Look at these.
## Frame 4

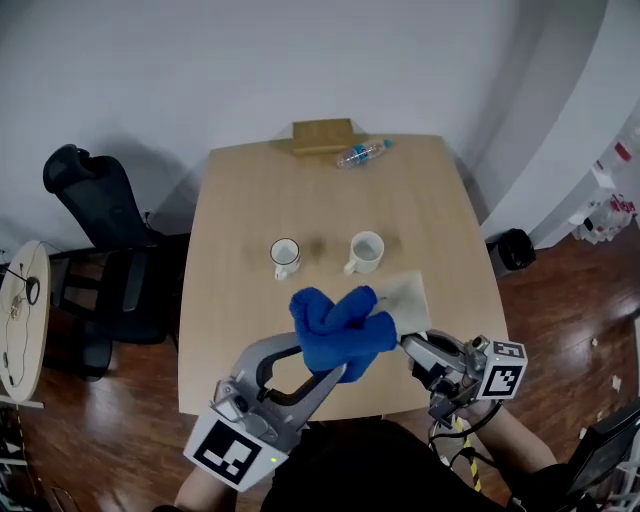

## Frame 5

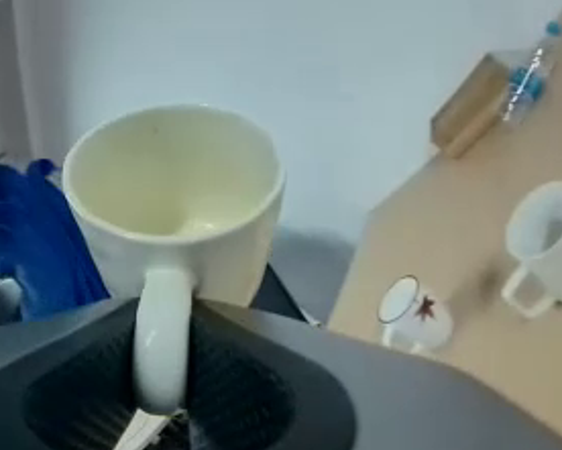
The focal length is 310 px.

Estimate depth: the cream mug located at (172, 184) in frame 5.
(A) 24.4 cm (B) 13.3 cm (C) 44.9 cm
B
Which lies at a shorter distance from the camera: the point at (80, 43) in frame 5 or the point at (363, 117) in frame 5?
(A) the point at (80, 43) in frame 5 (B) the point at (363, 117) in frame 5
B
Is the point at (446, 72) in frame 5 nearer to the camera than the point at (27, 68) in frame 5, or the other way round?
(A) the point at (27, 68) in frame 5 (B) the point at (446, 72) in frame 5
B
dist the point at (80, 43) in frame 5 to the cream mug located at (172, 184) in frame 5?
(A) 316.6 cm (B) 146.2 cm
B
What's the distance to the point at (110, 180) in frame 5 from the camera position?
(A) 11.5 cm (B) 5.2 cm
A
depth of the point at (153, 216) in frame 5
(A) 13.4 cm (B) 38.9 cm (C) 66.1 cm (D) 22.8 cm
A
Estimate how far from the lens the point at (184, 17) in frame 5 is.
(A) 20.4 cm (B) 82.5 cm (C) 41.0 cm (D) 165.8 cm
B
